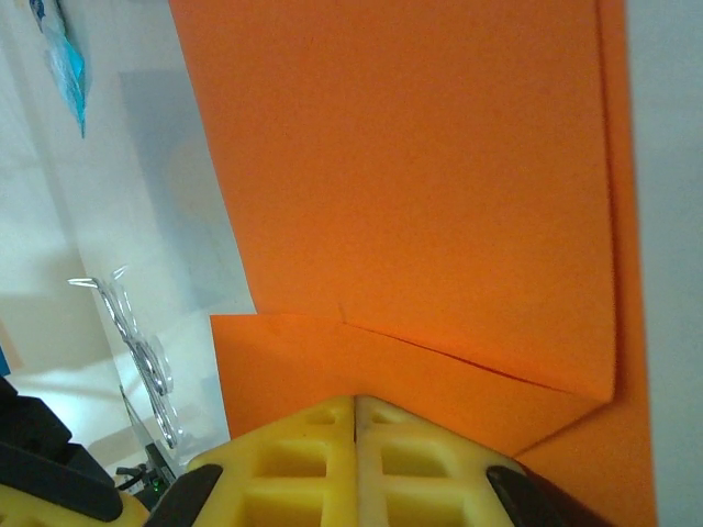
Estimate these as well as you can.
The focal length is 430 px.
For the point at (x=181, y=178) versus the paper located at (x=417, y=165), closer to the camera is the paper located at (x=417, y=165).
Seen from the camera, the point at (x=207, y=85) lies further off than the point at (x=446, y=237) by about 4.2 centimetres.
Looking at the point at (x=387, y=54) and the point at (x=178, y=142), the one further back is the point at (x=178, y=142).
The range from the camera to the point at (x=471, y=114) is 5.7 centimetres.
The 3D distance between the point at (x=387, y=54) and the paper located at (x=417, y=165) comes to 1.7 centimetres.
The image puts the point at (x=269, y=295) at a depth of 11.5 centimetres.
